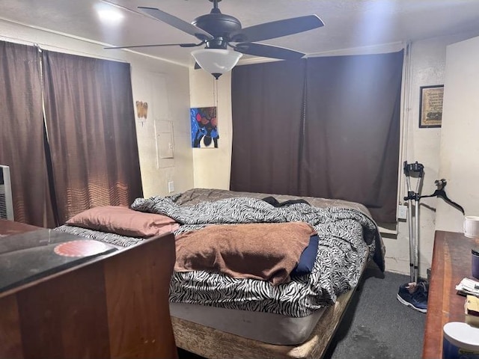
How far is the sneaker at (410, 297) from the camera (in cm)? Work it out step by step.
Edges: (423, 281), (423, 313)
True size across the view ~ 25.0 cm
Apparent size = 313 - 281 = 32 px
Focal length ~ 330 px
Distance from the camera = focal length * true size / apparent size = 330 * 25.0 / 32 = 257.8 cm
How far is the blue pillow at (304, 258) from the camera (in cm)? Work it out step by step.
Edges: (317, 234), (293, 277)
True size across the view ~ 23.3 cm
Apparent size = sqrt((317 - 293)**2 + (277 - 234)**2) = 49 px
Distance from the camera = focal length * true size / apparent size = 330 * 23.3 / 49 = 156.9 cm
